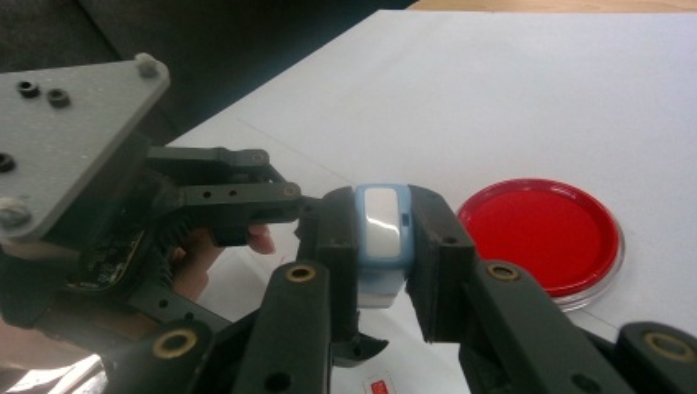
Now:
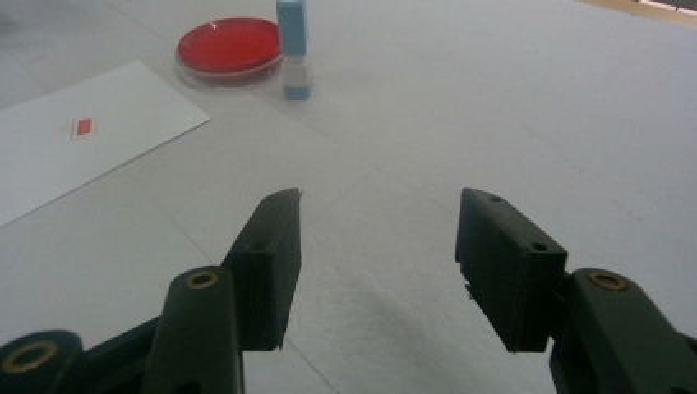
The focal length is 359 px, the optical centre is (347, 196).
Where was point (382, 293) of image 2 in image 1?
out of view
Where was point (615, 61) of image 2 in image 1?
out of view
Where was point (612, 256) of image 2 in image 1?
out of view
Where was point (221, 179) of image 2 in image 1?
out of view
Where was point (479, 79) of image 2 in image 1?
out of view
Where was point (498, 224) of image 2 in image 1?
on the gripper
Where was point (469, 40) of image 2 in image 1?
out of view
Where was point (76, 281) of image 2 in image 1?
out of view
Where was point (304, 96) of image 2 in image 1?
out of view
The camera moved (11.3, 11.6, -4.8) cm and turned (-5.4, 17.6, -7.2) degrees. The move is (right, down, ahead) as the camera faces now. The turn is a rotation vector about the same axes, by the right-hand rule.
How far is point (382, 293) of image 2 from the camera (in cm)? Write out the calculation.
In image 1: out of view, so can't triangulate
Depth by eye ≈ 14.5 cm
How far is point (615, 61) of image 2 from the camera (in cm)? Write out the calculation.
In image 1: out of view, so can't triangulate
Depth by eye ≈ 26.2 cm
